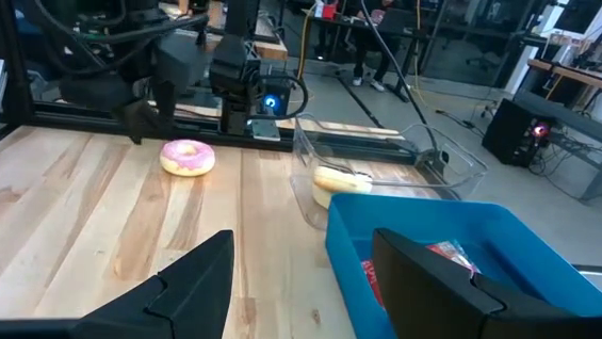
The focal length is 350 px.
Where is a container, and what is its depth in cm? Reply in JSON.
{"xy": [510, 255], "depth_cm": 44.8}
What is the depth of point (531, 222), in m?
2.259
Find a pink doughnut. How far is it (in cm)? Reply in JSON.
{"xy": [186, 155], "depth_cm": 53.4}
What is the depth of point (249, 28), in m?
0.550
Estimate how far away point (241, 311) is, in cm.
33.8
